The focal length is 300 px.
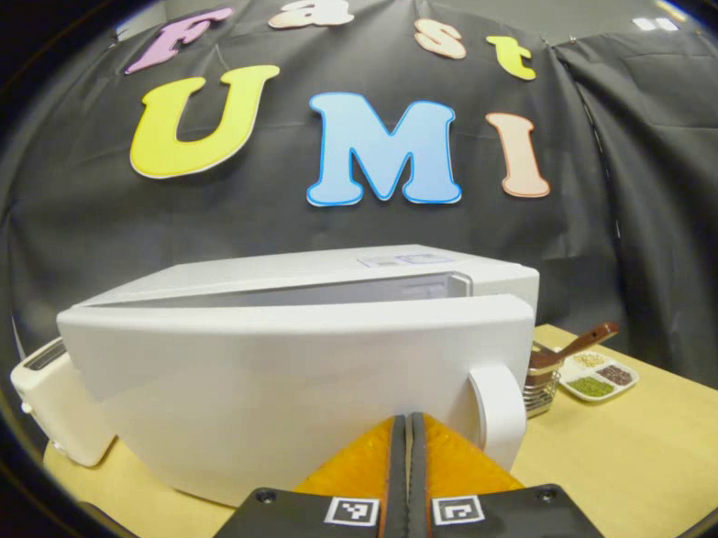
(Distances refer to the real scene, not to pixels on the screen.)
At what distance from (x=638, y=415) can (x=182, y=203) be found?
0.949m

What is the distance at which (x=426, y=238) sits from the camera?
644mm

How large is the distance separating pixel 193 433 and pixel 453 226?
0.655 meters

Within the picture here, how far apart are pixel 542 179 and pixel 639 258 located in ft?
1.479

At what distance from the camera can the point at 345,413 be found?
14.2 cm

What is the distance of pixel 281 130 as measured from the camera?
567 millimetres

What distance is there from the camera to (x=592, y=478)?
172 millimetres

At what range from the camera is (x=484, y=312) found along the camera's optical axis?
145 millimetres

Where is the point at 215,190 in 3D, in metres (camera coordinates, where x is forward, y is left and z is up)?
(0.540, 0.302, 0.185)

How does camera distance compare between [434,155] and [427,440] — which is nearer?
[427,440]

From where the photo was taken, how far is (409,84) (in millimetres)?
627

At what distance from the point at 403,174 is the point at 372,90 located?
0.907 ft

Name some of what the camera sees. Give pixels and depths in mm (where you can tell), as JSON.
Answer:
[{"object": "microwave door", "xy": [280, 389], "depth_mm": 140}, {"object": "round white handle", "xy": [498, 412]}, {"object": "white toaster", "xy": [56, 399]}]

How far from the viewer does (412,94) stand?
24.78 inches

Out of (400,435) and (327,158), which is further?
(327,158)

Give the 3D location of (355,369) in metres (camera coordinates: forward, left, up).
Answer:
(0.139, 0.003, -0.057)

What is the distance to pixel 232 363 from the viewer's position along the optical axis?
13.8 cm

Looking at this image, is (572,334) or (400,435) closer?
(400,435)
